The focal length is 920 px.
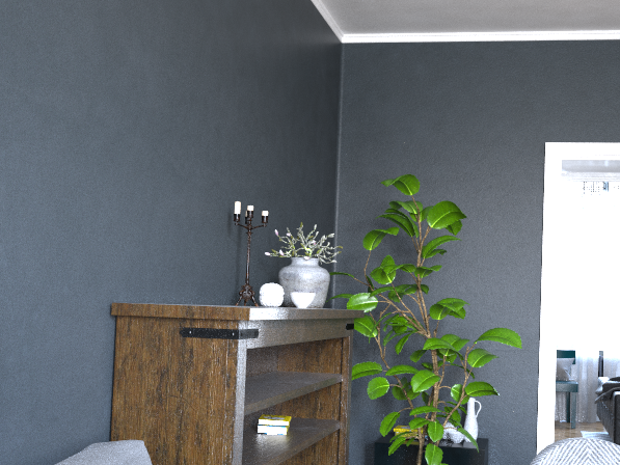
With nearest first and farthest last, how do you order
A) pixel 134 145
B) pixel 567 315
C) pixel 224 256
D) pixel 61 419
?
pixel 61 419 → pixel 134 145 → pixel 224 256 → pixel 567 315

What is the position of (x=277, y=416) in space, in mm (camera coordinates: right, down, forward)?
(-145, 835, 4165)

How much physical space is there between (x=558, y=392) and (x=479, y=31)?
17.5 ft

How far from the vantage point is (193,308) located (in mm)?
2866

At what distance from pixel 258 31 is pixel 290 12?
1.98 feet

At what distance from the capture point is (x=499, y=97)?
5.93 m

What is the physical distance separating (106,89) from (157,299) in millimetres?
795

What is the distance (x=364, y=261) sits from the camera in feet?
19.9

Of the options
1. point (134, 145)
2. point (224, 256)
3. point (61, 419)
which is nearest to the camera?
point (61, 419)

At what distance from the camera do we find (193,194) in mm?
3647

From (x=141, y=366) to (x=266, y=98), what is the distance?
1982 mm

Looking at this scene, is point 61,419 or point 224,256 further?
point 224,256

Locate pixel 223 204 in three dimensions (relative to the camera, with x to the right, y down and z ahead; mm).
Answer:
(-367, -117, 3989)

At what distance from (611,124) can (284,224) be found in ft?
7.54

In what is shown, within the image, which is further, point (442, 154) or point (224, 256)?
point (442, 154)

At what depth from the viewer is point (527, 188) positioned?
584cm

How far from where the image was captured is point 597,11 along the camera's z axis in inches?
214

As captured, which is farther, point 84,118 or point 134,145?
point 134,145

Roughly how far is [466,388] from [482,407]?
117 centimetres

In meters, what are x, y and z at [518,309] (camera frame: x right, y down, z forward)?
(1.33, 0.49, 5.78)

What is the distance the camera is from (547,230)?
5747 mm

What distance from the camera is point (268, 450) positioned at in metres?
3.57

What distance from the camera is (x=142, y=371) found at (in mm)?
2934
